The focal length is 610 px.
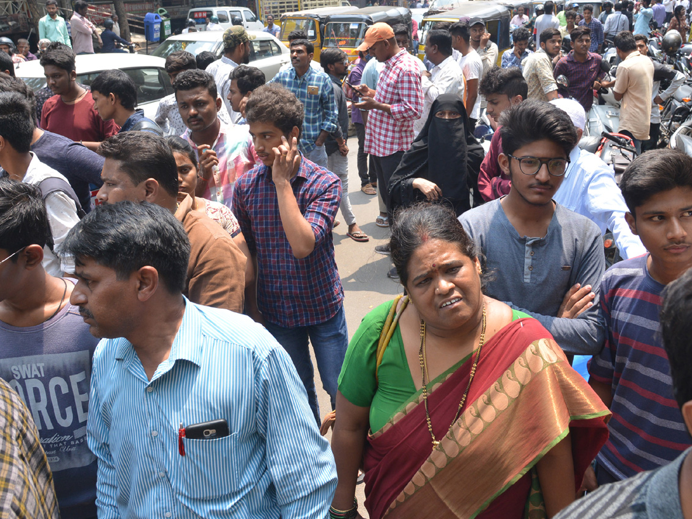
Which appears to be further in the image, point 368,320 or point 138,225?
point 368,320

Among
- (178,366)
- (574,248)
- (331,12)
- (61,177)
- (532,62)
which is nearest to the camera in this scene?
(178,366)

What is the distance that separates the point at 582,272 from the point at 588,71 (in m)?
6.52

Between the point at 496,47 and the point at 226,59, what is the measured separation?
19.1 feet

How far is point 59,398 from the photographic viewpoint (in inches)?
72.3

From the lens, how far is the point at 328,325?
2.95m

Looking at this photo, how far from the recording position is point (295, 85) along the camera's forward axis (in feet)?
19.2

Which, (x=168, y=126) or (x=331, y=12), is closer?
(x=168, y=126)

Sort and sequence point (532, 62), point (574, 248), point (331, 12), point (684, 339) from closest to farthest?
point (684, 339) → point (574, 248) → point (532, 62) → point (331, 12)

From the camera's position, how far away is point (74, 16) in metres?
13.7

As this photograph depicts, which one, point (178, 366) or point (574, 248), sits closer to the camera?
point (178, 366)

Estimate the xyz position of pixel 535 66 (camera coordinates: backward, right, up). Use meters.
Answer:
(-6.59, 2.05, 2.09)

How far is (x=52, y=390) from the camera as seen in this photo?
1.83 m

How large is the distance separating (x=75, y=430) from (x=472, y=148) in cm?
258

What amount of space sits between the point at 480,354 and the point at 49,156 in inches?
111

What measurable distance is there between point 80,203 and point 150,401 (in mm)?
2719

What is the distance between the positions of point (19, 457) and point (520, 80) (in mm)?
3674

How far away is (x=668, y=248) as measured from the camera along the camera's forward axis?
6.03ft

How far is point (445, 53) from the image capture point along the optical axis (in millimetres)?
6039

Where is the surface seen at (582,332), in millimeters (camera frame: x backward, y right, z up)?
(-1945, 753, -232)

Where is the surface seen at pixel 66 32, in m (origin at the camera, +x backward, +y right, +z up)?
(-13.93, -6.44, 5.23)

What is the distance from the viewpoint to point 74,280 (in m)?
2.08

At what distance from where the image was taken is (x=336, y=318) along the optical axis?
296 cm
